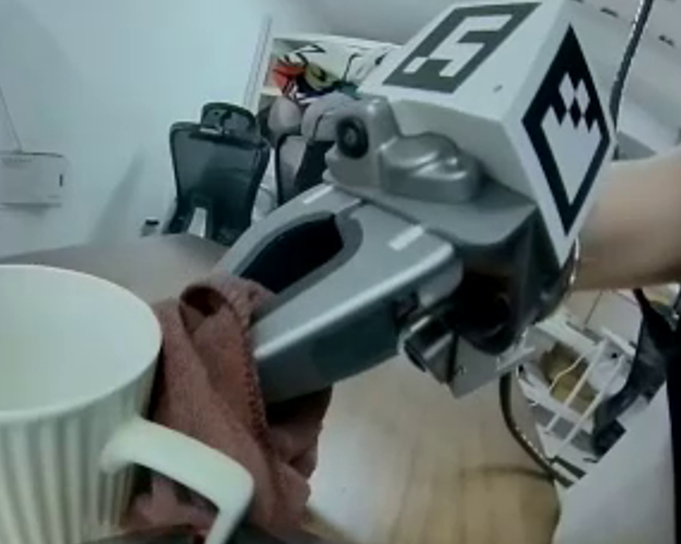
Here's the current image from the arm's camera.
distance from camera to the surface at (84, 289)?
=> It's about 107 mm away.
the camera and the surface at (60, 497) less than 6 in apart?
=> Yes
